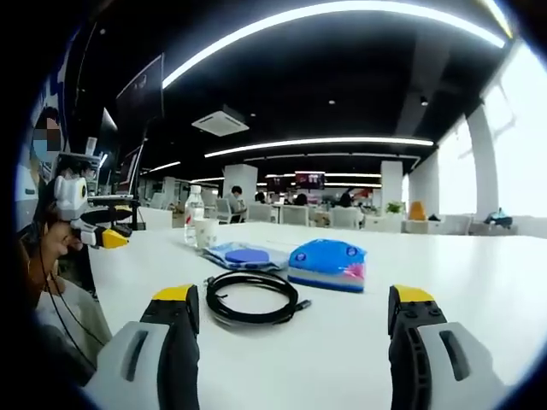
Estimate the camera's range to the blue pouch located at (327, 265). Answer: 29.0cm.
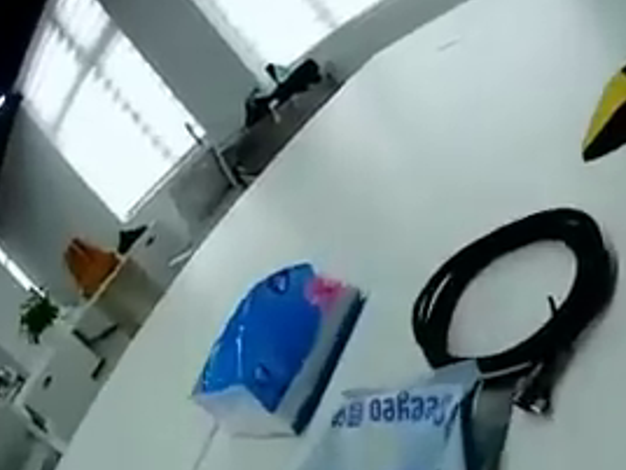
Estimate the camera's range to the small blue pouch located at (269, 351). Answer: 35.7cm.
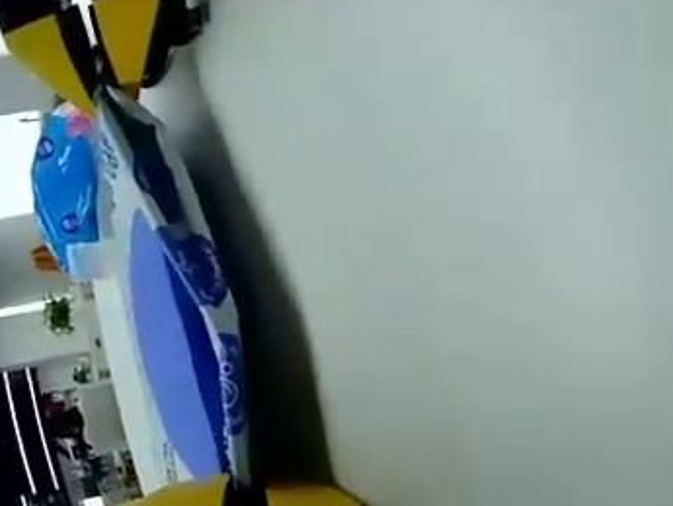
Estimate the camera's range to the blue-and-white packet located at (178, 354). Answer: 12.1cm.
